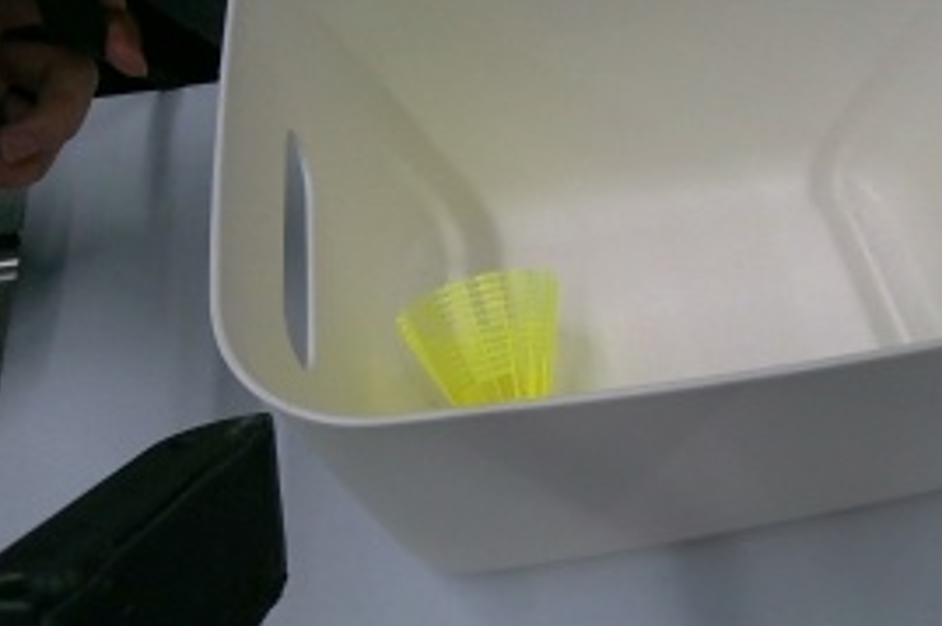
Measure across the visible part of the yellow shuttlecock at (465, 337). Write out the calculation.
Real size ≈ 5.4 cm
Edge pixels: (404, 337), (555, 337)
Size in the image = 555 - 404 = 151 px
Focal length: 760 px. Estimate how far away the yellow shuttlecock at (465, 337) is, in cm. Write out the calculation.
Depth = focal length × real size / size in the image = 760 × 5.4 / 151 = 27.2 cm
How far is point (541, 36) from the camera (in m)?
0.28
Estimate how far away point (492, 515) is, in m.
0.21
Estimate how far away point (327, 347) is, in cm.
23.3
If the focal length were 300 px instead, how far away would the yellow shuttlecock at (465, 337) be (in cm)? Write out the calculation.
Depth = focal length × real size / size in the image = 300 × 5.4 / 151 = 10.7 cm
